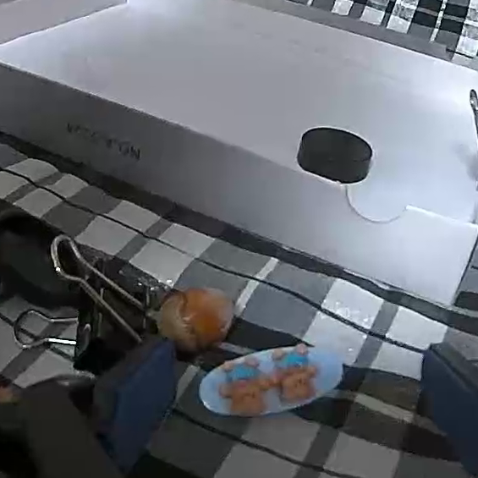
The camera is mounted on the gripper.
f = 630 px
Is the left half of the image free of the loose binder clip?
No
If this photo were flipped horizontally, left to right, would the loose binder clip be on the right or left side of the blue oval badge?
Right
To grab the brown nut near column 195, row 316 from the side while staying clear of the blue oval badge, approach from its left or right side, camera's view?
Left
